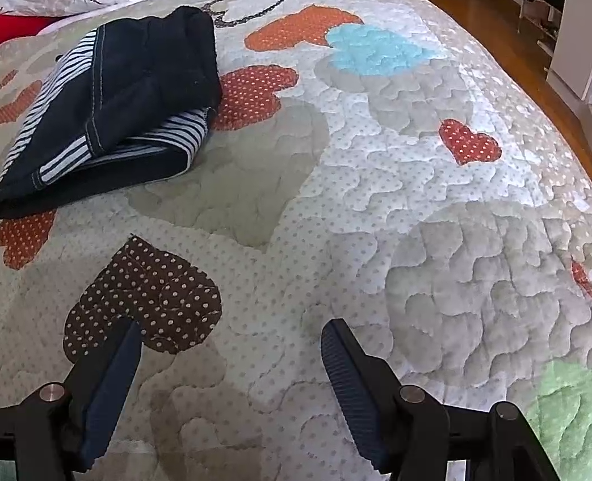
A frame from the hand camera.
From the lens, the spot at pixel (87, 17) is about 0.469 metres away.
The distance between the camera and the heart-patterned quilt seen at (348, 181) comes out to 0.182 metres.
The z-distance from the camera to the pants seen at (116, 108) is 0.169 metres.
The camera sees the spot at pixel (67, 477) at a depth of 0.043 metres.
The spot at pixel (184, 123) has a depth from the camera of 0.195 metres.
